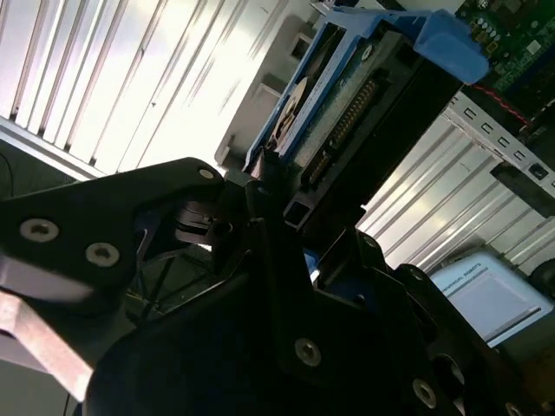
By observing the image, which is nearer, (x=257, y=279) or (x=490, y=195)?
(x=257, y=279)

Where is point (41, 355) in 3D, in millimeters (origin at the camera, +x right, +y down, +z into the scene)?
(-44, 28, 64)

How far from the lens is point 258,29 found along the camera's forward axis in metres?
0.42

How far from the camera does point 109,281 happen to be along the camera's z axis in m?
0.06

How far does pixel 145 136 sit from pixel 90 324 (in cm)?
47.8

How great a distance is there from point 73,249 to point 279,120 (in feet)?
0.49

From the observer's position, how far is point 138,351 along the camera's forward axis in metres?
0.06

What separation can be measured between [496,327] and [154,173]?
72.3cm

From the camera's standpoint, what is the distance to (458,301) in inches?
23.08

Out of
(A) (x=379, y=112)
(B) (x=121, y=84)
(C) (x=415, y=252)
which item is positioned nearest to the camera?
(A) (x=379, y=112)

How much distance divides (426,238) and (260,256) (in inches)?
21.61

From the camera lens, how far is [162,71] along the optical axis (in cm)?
45.2

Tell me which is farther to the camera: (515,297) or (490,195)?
(515,297)

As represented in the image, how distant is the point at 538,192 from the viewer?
0.35 m

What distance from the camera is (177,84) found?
46.0 centimetres

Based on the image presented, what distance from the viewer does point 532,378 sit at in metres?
1.89

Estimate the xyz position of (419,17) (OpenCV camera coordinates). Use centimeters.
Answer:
(4.4, -5.8, 10.4)

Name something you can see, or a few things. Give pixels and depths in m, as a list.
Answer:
- disk [347,113]: 0.115 m
